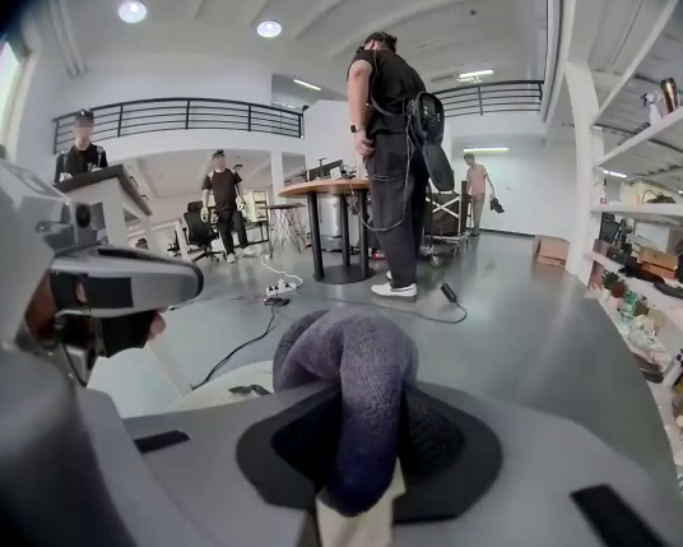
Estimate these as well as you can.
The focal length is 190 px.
The straight-line distance between the surface at [214, 371] and the surface at [543, 290] is 210cm.
The estimated distance from the surface at [511, 167] to the surface at [422, 151] is 494cm.
Between the surface at [543, 290] and the surface at [511, 167], the one that comes first in depth is the surface at [543, 290].
The z-distance from the camera to the surface at [446, 195] is 212cm.
The surface at [256, 128] has a depth from the camera of 422cm.
